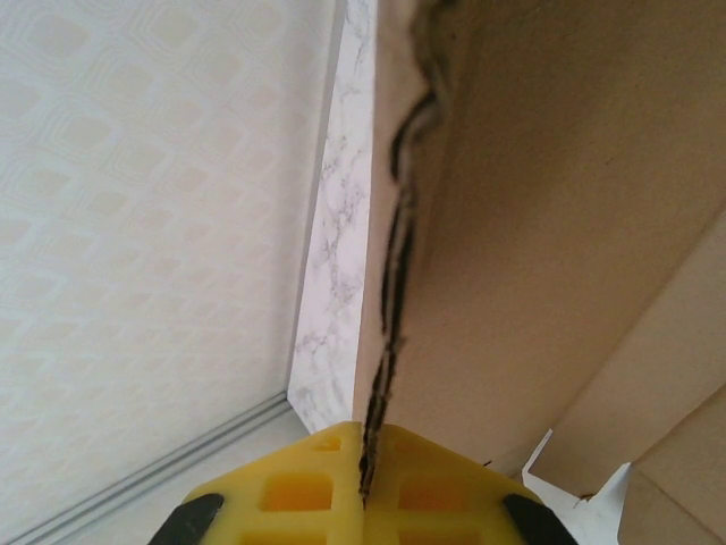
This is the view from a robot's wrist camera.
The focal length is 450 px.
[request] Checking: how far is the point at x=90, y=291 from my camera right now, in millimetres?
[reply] Close to 407 millimetres.
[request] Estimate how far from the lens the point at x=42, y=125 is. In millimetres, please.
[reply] It's 290 millimetres away.
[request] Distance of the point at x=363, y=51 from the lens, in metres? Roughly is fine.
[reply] It's 0.34 metres away.
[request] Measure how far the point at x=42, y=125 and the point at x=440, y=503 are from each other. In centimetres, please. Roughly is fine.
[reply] Just about 34 centimetres.
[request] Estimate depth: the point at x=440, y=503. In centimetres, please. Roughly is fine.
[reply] About 7 centimetres.
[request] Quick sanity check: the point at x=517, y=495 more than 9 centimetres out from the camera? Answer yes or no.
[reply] No
